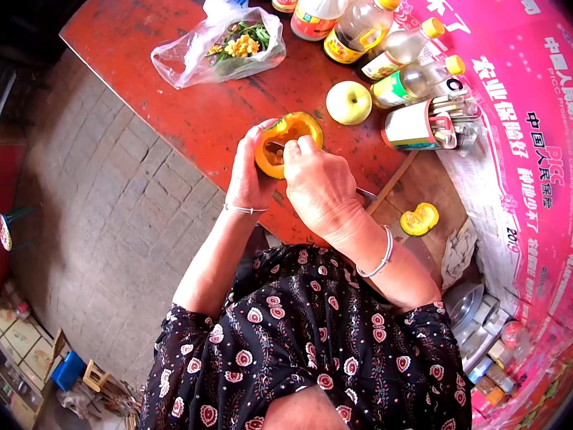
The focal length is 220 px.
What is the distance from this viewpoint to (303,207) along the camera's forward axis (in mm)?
223

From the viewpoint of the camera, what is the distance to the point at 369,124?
1.440 ft

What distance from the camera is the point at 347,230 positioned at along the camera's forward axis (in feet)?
0.731

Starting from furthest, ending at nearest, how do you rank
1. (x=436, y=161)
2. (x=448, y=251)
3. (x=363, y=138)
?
(x=448, y=251) → (x=436, y=161) → (x=363, y=138)

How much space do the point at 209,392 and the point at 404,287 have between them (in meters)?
0.244

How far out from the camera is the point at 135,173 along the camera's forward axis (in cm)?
106.2

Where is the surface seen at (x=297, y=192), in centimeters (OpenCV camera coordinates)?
(1.1, -2.2, 22.0)

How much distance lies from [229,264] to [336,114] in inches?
12.95

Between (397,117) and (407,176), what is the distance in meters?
0.171

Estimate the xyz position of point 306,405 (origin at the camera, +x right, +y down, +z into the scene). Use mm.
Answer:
(17, 159, 134)

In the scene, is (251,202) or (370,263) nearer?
(370,263)

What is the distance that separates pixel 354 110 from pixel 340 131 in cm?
7.8

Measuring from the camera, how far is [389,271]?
9.37 inches

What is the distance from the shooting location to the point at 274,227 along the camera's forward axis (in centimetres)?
45.2

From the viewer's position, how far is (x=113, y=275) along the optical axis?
1.134 metres

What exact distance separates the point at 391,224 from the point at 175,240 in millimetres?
1160

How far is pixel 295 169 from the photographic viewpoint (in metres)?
0.211

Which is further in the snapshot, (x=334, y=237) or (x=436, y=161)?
(x=436, y=161)

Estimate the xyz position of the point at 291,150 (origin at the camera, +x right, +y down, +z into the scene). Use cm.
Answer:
(0.6, -7.0, 23.4)

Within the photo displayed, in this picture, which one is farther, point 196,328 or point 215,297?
point 215,297

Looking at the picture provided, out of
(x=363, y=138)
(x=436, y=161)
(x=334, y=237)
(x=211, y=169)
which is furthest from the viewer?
(x=436, y=161)

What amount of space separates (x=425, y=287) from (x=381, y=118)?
1.244ft

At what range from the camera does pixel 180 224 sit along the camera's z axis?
3.884 feet
